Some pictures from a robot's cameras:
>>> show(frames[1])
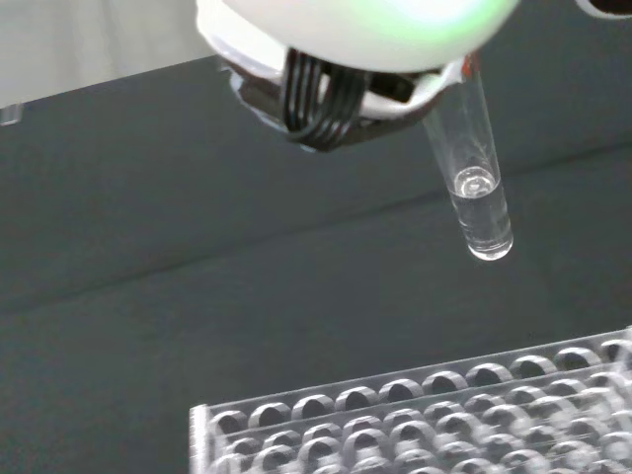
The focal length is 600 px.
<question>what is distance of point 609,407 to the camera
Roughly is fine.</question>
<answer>0.36 m.</answer>
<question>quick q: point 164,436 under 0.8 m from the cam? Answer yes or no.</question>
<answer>Yes.</answer>
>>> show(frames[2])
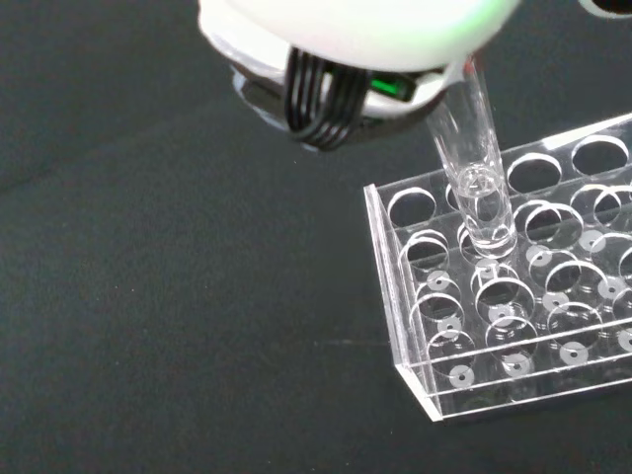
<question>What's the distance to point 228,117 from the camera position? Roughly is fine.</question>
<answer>0.41 m.</answer>
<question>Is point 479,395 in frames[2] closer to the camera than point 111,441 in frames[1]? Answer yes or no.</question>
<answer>Yes.</answer>
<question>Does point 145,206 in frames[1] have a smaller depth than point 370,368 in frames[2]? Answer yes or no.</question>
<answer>No.</answer>
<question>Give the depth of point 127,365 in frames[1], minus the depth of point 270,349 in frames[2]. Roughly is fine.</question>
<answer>0.13 m.</answer>
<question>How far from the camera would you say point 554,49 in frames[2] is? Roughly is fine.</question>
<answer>0.34 m.</answer>
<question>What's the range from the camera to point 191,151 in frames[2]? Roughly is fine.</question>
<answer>0.41 m.</answer>
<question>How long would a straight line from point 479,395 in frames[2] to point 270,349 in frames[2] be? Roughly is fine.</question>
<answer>0.11 m.</answer>
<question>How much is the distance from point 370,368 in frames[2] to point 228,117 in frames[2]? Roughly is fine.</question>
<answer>0.21 m.</answer>
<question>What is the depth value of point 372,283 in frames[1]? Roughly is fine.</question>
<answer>0.46 m.</answer>
